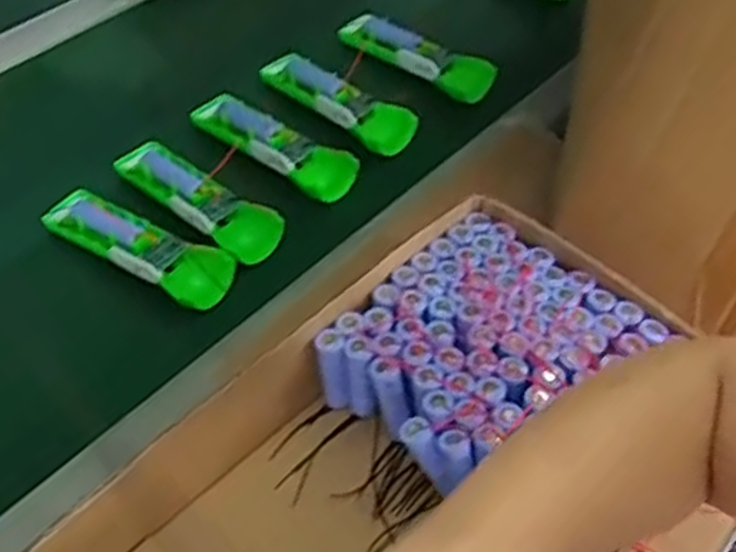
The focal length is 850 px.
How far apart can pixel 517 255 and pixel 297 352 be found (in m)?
0.162

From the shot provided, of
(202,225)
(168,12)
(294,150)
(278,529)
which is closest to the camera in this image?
(278,529)

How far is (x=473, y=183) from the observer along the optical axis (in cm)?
79.0

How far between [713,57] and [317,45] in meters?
0.674

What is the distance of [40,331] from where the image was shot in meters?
1.164

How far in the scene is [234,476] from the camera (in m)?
0.521

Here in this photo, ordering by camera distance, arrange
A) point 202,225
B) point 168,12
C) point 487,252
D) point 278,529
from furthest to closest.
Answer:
point 168,12 → point 202,225 → point 487,252 → point 278,529

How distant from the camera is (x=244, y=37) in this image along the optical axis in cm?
109.2

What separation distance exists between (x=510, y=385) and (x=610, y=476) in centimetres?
15.8

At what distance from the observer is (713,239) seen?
22.98 inches

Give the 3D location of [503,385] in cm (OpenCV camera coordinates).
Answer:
(7.9, 6.4, 50.2)

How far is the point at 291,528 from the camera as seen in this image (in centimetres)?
50.1

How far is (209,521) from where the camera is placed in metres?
0.503

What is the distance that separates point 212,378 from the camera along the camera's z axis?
0.564 meters

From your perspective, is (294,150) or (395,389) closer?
(395,389)

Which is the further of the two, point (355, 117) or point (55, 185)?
point (55, 185)

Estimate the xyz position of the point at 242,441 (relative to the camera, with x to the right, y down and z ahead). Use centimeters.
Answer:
(-7.6, 10.0, 50.9)

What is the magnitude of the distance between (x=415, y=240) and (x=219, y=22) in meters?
0.631

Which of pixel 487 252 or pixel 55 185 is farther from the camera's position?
pixel 55 185

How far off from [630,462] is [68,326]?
979 millimetres

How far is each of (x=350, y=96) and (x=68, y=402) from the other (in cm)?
67.4

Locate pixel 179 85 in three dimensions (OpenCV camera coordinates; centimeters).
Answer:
(-24.6, -25.0, 110.9)

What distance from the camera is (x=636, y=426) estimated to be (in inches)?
13.56
